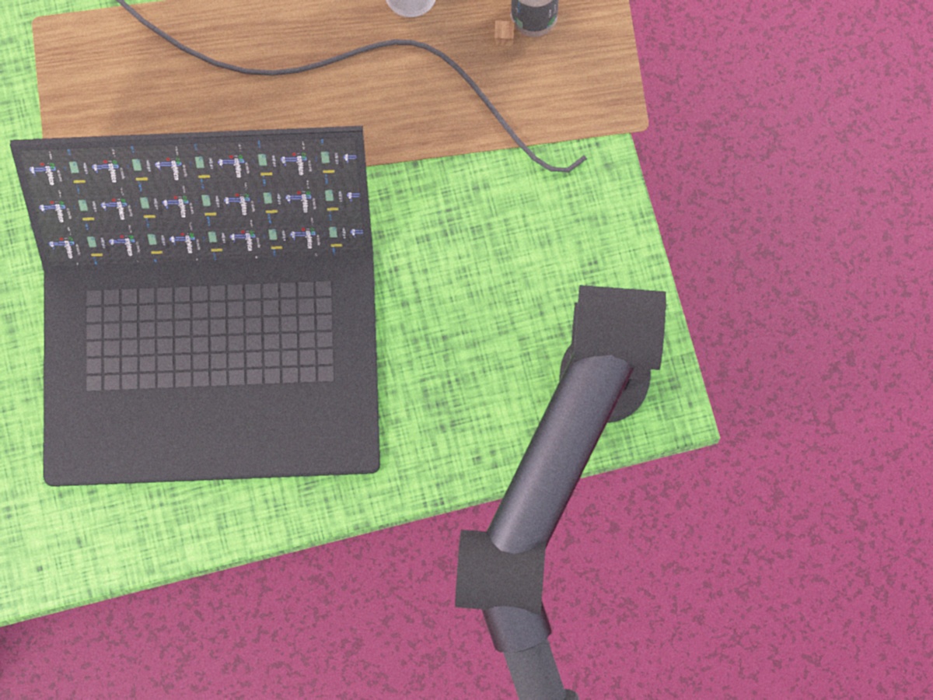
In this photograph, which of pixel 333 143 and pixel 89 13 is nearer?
pixel 333 143

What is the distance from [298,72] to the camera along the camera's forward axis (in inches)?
109.99

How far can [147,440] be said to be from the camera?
8.782 ft

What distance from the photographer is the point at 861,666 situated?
325.7 centimetres

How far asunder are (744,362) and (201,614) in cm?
78.9

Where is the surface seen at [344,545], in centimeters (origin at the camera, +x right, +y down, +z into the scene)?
(-15.9, 25.5, 330.3)

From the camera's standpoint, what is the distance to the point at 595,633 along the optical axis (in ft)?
10.731

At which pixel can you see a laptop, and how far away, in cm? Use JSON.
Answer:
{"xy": [204, 305], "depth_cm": 271.5}

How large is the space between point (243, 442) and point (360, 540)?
25.77 inches

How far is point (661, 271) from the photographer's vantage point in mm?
2735

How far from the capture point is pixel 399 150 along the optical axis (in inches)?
109.11

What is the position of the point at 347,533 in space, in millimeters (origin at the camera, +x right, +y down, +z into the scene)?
(-125, 194, 2667)

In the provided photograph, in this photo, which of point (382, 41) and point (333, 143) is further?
point (382, 41)

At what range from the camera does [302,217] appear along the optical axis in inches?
104.83

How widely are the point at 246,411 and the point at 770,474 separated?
0.906 meters

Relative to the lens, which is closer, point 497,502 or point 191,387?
point 191,387

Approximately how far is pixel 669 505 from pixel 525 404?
0.667 meters

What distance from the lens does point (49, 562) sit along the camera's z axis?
2655mm
